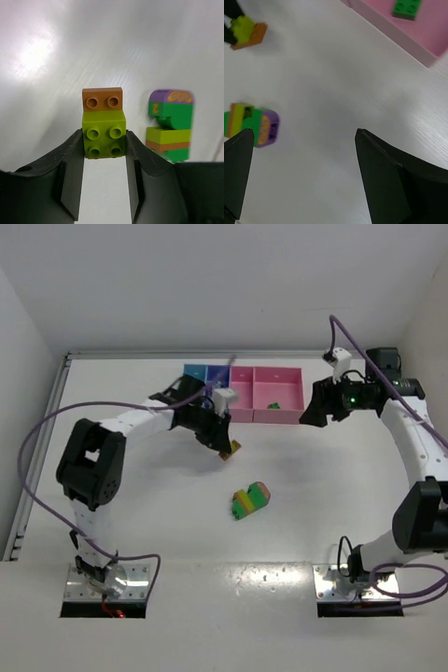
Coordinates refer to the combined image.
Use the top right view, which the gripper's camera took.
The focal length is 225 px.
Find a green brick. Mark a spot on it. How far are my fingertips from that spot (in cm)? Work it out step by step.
Where the fingertips would meet: pixel (304, 134), depth ≈ 14.9 cm
Green brick: pixel (408, 4), depth ≈ 30.0 cm
Ahead = object depth - fingertip depth = 30.0 - 14.9 = 15.1 cm
Right of the fingertips ≈ 13.8 cm
Down from the fingertips ≈ -15.4 cm
Distance = √(ahead² + right² + down²) = √(15.1² + 13.8² + (-15.4)²) = 25.6 cm
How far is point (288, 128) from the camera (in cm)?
38.6
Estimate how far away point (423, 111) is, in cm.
31.0
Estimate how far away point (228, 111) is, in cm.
39.8
